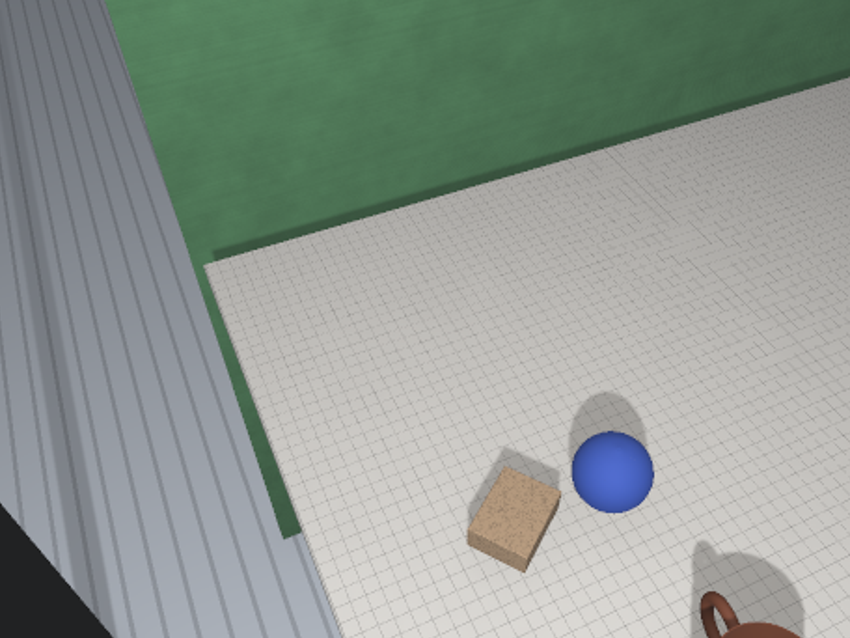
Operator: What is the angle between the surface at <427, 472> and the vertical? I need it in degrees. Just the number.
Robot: 90
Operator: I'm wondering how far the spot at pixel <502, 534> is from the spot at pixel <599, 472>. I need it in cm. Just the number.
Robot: 9
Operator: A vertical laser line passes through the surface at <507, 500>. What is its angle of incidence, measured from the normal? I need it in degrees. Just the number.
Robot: 0
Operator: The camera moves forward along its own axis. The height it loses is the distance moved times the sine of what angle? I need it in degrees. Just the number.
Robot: 47
